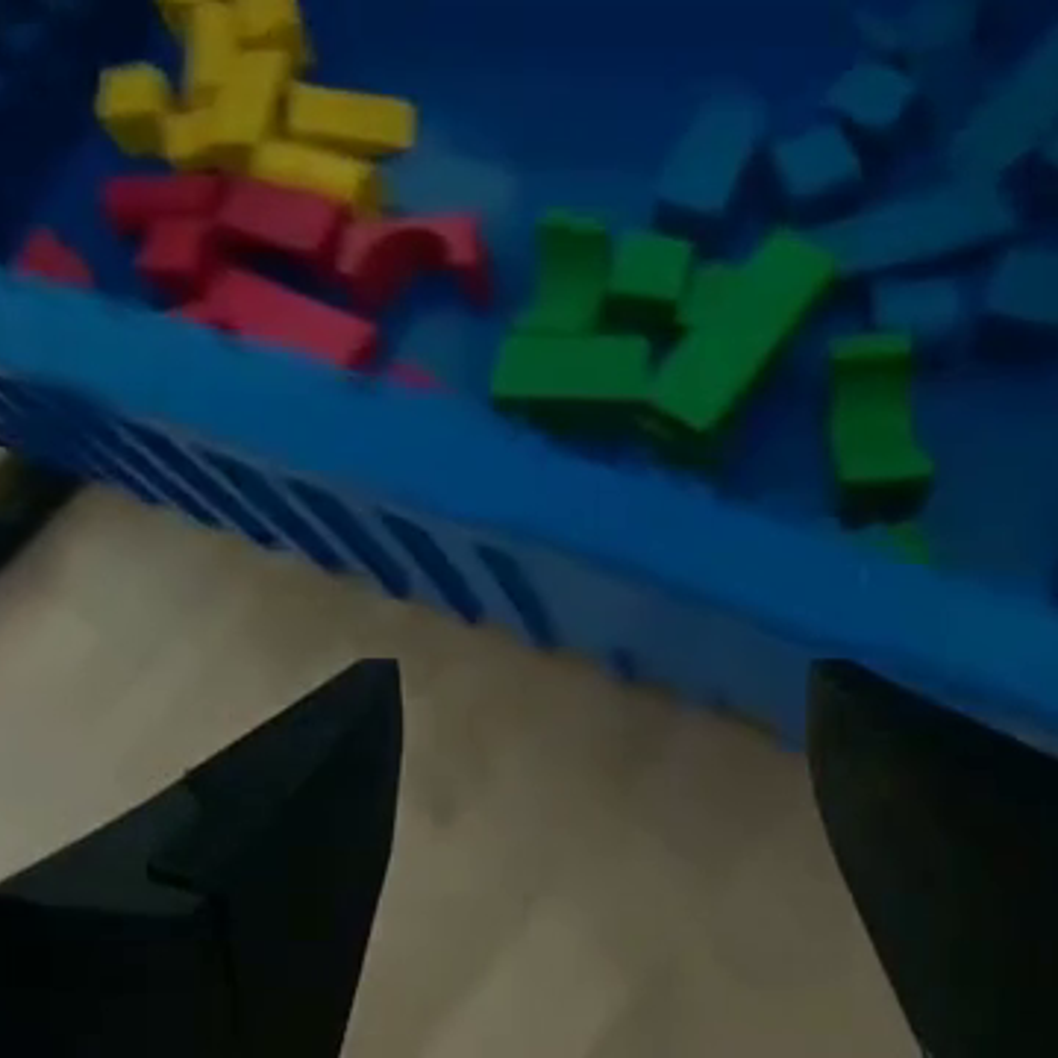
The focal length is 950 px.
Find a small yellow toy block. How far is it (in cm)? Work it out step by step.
Position in the image: (357, 121)
Endpoints: (285, 112), (416, 132)
Span in pixels = √((416 − 285)² + (132 − 112)²) = 133 px
Physical span ≈ 6.5 cm
Distance from the camera = focal length × physical span / span in pixels = 950 × 6.5 / 133 = 46.4 cm
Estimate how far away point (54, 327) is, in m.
0.203
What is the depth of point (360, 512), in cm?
27.2
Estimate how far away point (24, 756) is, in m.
0.410
